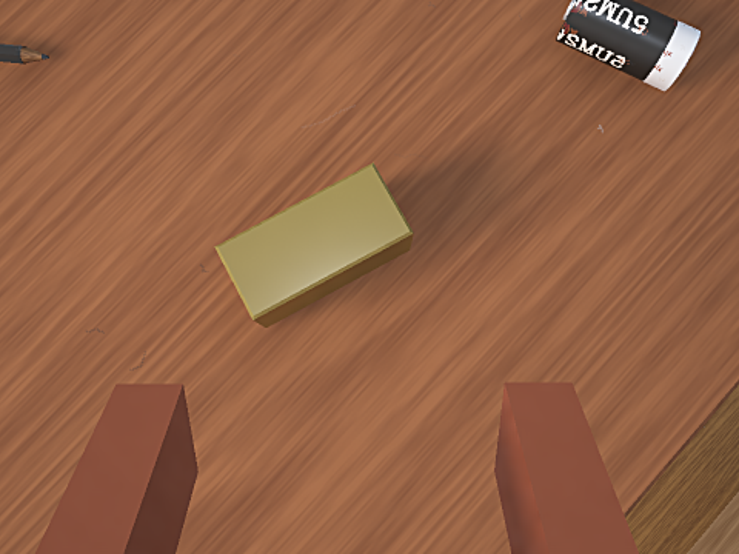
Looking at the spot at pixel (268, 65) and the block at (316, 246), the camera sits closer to the block at (316, 246).
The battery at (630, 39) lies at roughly 28 centimeters from the camera.
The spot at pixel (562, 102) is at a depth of 30 centimeters.
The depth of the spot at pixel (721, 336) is 29 centimeters.
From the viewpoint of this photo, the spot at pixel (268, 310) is 26 centimeters away.
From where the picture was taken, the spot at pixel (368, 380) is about 28 centimeters away.
